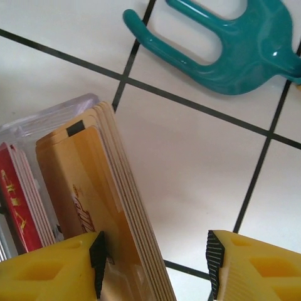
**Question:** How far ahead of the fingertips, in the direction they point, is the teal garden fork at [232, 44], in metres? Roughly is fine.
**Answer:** 0.10 metres.

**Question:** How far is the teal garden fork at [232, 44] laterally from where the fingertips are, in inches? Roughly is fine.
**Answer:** Approximately 2 inches right.

